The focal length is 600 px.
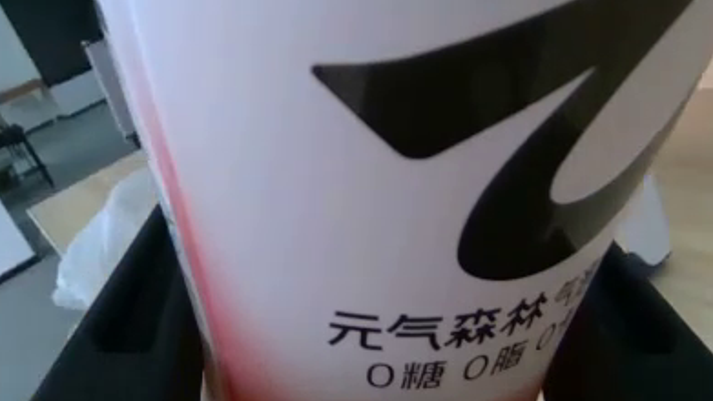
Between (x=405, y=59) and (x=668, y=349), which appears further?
(x=668, y=349)

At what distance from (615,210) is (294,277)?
0.120 feet

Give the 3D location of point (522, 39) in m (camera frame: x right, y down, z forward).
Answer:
(0.013, -0.013, 0.048)

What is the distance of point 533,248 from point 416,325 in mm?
15

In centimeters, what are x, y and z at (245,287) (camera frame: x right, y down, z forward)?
(-1.3, 1.0, 6.8)

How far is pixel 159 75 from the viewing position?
5.3 cm

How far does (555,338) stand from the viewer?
8.3cm

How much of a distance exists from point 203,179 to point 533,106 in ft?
0.10

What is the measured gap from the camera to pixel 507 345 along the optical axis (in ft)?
0.25

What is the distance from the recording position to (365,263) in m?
0.06

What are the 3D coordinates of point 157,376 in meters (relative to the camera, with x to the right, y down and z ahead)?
(-0.025, 0.022, 0.074)

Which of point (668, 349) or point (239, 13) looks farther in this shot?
point (668, 349)

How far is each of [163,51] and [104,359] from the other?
0.04m

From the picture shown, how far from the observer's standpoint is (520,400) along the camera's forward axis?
88mm

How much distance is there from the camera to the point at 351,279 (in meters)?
0.06

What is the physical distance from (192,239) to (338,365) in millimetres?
23

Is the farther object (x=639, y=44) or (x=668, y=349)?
(x=668, y=349)

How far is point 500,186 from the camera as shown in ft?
0.19

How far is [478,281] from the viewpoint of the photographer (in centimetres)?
6.6

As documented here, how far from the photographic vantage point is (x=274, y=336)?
7.2 centimetres
